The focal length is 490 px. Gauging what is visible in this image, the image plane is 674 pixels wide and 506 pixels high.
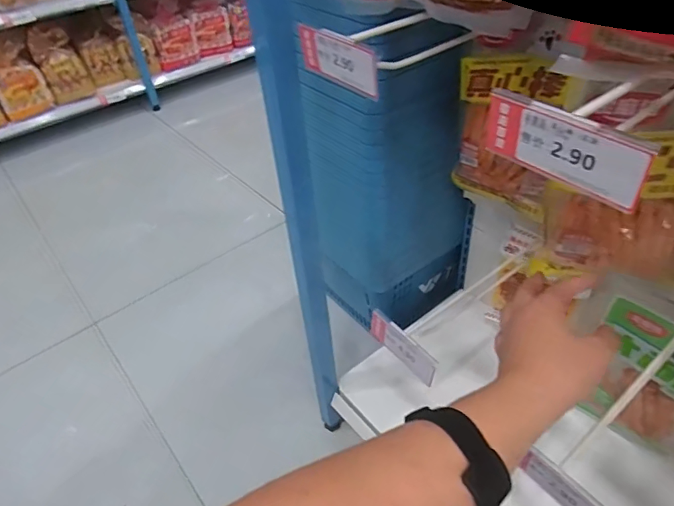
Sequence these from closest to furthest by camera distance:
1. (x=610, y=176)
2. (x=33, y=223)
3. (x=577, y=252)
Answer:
(x=610, y=176)
(x=577, y=252)
(x=33, y=223)

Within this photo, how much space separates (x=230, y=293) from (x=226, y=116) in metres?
1.168

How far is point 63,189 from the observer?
6.196 feet

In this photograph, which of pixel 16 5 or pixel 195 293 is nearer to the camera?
pixel 195 293

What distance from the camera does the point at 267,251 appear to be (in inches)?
50.08

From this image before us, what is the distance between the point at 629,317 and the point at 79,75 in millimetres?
1926

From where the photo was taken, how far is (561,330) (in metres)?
0.378

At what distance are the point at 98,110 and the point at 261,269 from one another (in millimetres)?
1157

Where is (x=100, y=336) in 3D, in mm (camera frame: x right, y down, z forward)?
(-545, 192, 1126)

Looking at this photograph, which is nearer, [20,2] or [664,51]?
[664,51]

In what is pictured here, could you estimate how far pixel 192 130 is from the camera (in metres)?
2.097

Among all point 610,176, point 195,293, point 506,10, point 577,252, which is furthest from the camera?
point 195,293

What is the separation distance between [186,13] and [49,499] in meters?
1.723

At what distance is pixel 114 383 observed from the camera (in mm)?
1048

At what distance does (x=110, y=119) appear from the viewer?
75.30 inches

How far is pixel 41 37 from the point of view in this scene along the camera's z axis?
5.557 ft

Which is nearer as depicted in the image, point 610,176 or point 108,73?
point 610,176

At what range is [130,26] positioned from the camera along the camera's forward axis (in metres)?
1.832

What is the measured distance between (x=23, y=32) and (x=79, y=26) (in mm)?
188

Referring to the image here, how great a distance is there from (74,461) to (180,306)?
38.4cm

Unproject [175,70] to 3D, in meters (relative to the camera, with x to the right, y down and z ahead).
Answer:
(-0.648, -0.733, 1.959)

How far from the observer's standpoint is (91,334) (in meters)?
1.132

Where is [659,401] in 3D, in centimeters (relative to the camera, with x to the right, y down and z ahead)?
(43.4, 20.0, 65.7)
